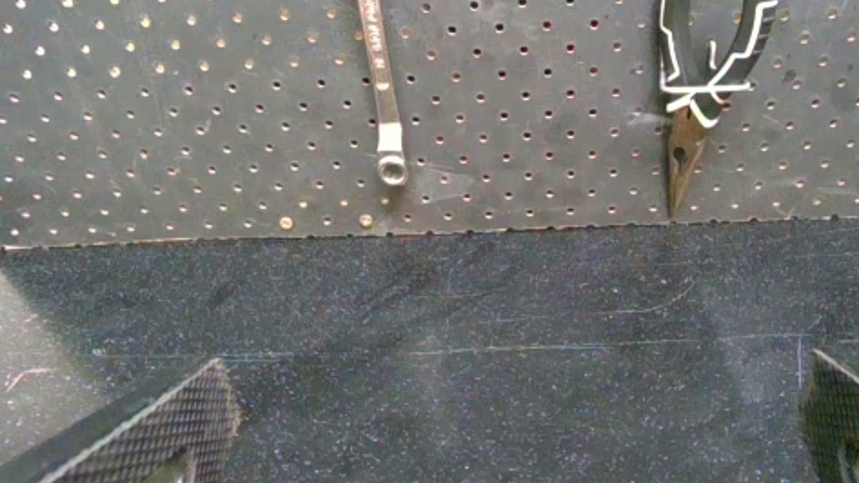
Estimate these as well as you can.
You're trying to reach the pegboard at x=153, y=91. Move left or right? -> left
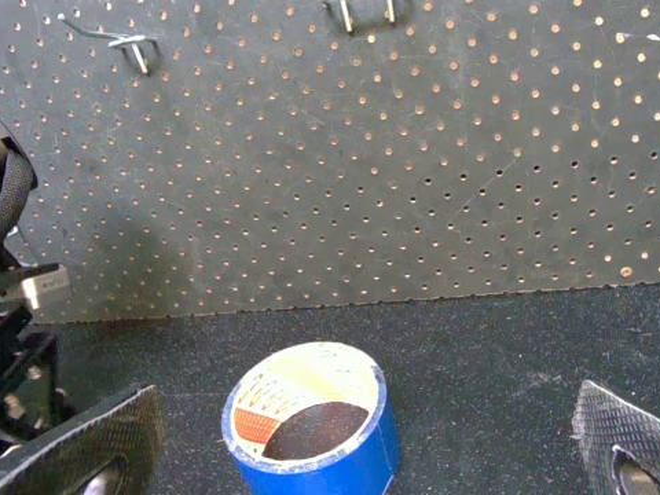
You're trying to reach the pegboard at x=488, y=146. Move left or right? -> right
